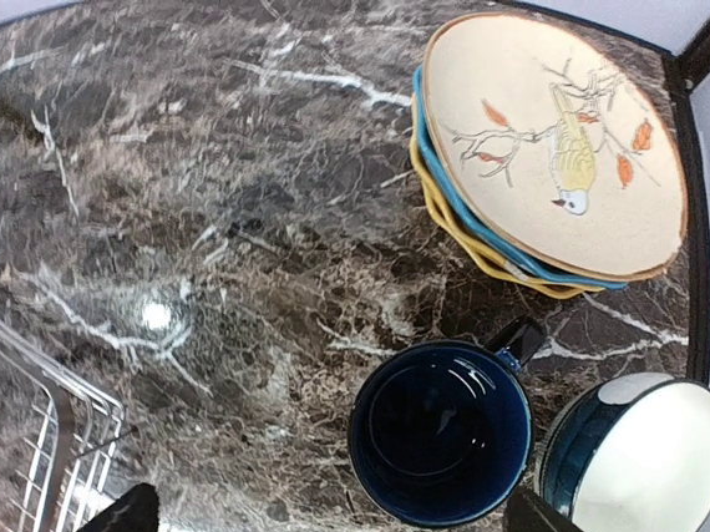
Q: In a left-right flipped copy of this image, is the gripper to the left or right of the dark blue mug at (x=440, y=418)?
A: right
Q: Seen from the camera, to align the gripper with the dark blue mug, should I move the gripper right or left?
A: right
